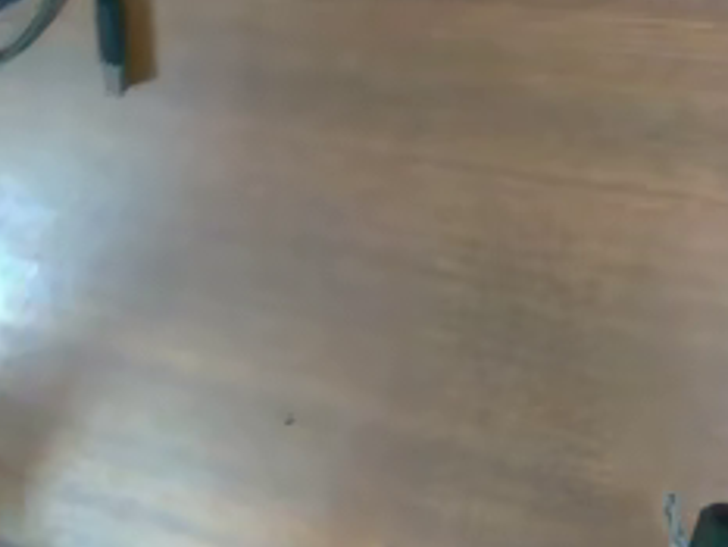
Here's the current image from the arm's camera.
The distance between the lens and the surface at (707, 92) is 32 cm.
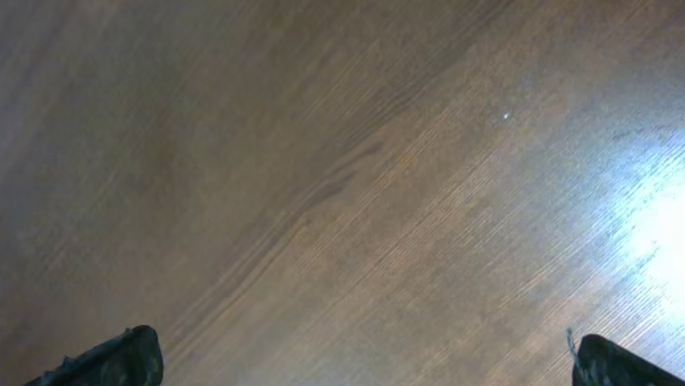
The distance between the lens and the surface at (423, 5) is 37 cm.
